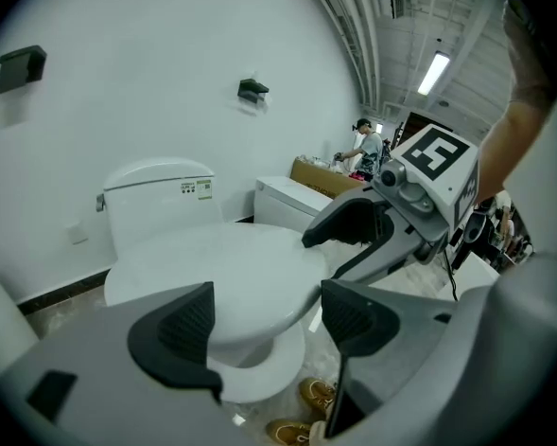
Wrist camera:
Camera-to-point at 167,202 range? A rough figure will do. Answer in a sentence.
In this image, the depth of the point at 167,202 is roughly 38 centimetres.

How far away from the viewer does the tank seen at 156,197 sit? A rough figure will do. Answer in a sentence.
As far as I can tell, the tank seen at 156,197 is 34 centimetres from the camera.

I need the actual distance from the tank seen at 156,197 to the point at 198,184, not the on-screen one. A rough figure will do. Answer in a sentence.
The tank seen at 156,197 and the point at 198,184 are 14 centimetres apart.

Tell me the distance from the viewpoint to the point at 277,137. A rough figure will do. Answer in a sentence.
The camera sees the point at 277,137 at a depth of 112 centimetres.

